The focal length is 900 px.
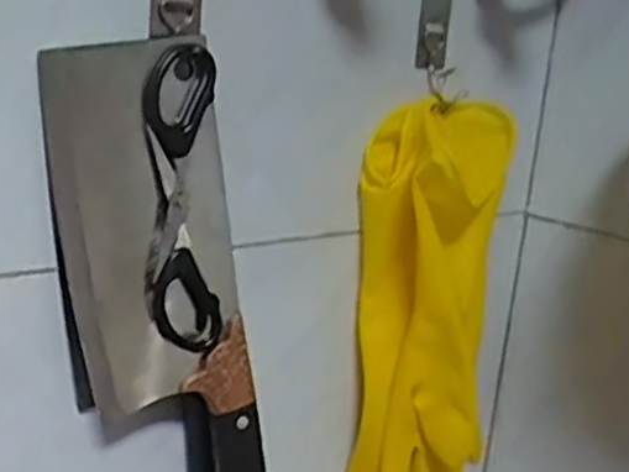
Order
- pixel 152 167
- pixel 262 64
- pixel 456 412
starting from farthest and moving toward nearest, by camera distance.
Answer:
pixel 456 412
pixel 262 64
pixel 152 167

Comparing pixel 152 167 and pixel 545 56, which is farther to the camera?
pixel 545 56

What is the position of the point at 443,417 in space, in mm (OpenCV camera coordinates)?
(84, 118, 584)

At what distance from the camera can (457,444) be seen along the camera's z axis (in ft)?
1.941

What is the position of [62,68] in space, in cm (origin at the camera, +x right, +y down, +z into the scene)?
(-11.5, -7.7, 41.3)

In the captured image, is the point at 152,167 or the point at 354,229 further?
the point at 354,229

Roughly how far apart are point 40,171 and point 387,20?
23.8cm

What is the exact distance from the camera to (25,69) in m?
0.406

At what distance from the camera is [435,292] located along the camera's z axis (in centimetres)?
56.1

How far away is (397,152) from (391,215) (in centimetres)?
4.0

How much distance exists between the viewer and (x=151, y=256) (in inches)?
17.52

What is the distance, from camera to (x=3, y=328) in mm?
432

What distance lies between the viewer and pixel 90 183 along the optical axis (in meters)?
0.434

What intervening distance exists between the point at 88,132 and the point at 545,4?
385 millimetres

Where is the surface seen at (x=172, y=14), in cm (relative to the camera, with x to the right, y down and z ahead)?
(-7.0, -10.9, 44.1)

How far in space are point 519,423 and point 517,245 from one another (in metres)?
0.146

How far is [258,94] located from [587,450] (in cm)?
38.0

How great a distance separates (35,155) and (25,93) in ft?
0.094

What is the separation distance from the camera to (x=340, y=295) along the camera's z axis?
0.578m

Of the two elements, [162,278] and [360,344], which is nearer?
[162,278]

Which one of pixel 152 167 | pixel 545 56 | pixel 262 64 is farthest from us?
pixel 545 56

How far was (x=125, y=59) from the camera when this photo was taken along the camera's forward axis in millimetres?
424

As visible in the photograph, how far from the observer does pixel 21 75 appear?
40.8 centimetres
